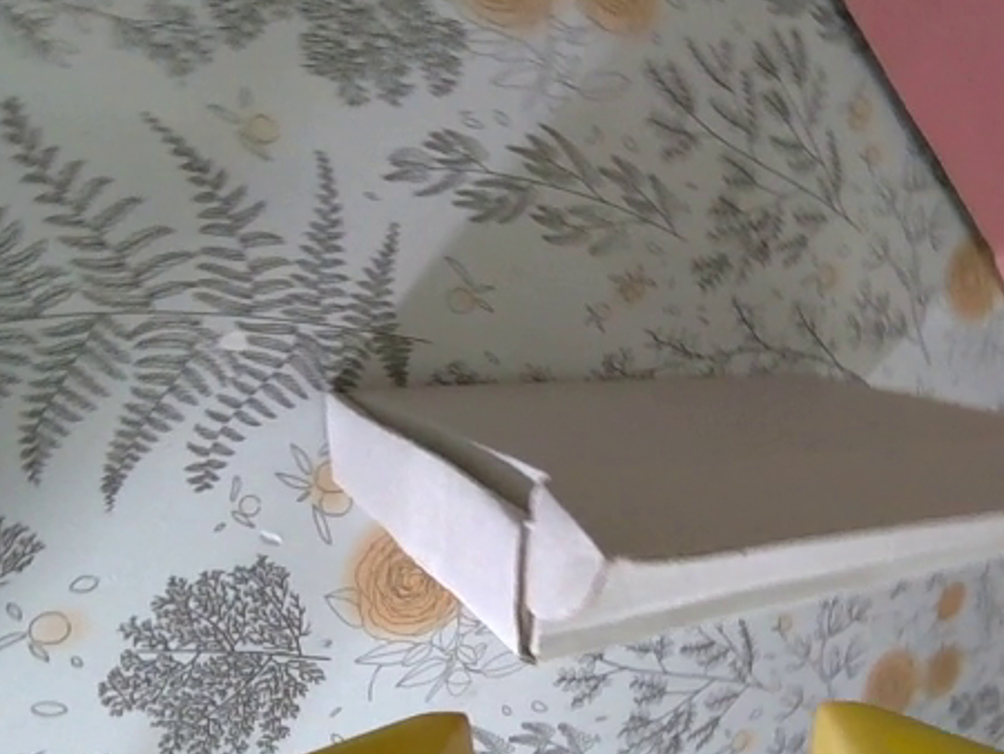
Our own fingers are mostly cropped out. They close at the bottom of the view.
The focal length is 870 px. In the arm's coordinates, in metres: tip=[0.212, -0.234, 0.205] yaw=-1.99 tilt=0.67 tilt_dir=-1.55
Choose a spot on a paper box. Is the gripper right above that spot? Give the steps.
Paper box: at (592, 514)
Where the gripper would land: (253, 459)
Gap right in the image ≈ 0.027 m
Gap up in the image ≈ 0.009 m (measured in the arm's xy plane; from this camera angle, the point appears below the landing spot)
Image right, in the arm's axes = (cos(yaw), sin(yaw)) = (cos(-1.99), sin(-1.99)) = (-0.407, -0.913)
Image up, in the arm's axes = (-sin(yaw), cos(yaw)) = (0.913, -0.407)
Move = gap right · image right + gap up · image up = 0.027 · (-0.407, -0.913) + 0.009 · (0.913, -0.407) = (-0.003, -0.028) m
Goal = tip + move = (0.212, -0.234) + (-0.003, -0.028) = (0.209, -0.262) m
Length of the move = √((-0.003)² + (-0.028)²) = 0.028 m
Lined up (within 0.02 m)? 0.028 ≥ 0.02, so no
